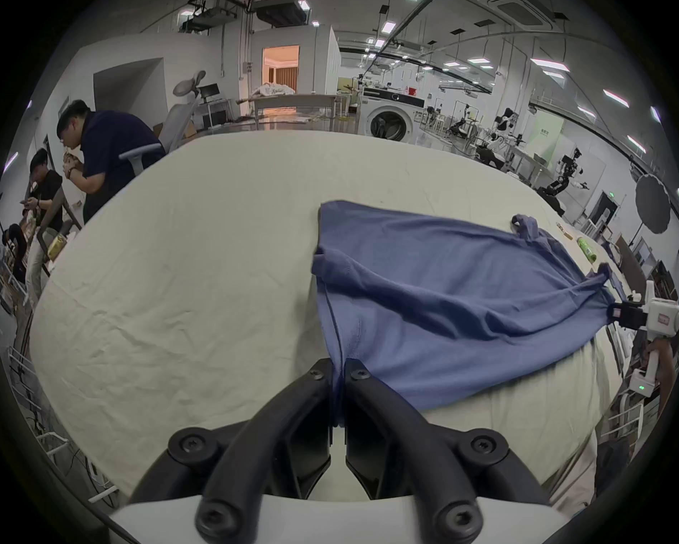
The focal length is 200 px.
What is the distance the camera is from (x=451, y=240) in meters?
0.300

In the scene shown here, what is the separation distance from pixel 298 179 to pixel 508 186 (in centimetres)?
90.8

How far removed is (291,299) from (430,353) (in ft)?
0.491

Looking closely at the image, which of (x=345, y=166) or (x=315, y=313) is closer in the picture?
(x=315, y=313)

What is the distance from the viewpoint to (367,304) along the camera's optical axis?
0.558 ft

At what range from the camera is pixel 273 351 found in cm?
18.0

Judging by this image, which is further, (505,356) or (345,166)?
(345,166)

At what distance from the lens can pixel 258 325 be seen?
7.65 inches

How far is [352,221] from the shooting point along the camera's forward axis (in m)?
0.305

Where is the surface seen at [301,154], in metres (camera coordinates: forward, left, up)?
(0.524, 0.109, 0.341)

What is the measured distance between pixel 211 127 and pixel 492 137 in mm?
6849

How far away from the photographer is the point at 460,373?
0.133 meters

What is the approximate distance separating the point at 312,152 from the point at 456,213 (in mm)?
437

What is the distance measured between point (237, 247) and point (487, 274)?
33.0cm

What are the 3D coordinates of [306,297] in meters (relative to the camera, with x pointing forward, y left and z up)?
(0.224, 0.037, -0.028)

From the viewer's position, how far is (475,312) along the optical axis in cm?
15.6

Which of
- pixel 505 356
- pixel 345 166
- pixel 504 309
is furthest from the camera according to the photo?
pixel 345 166

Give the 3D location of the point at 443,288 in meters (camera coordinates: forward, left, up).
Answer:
(0.186, -0.104, -0.016)

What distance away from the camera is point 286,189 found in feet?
1.237

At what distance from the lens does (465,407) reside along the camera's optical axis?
0.410 feet

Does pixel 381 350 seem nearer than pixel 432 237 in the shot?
Yes

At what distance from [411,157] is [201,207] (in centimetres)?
67.1

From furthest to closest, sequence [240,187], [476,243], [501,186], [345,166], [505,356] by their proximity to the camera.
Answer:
[501,186] → [345,166] → [240,187] → [476,243] → [505,356]
